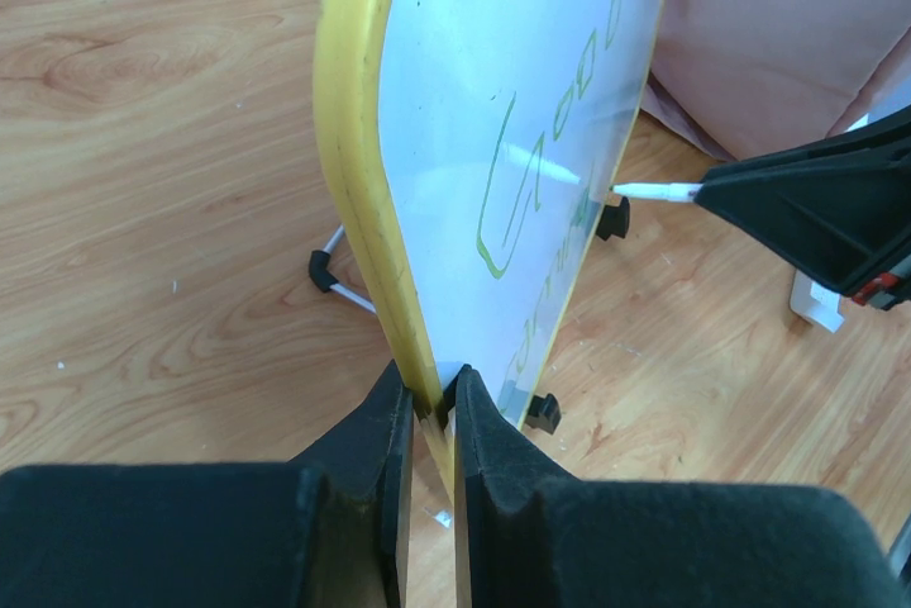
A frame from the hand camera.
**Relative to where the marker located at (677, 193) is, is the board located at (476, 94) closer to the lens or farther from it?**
Closer

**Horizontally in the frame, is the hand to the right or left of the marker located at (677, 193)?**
Left

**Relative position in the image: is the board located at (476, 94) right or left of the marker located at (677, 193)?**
Left

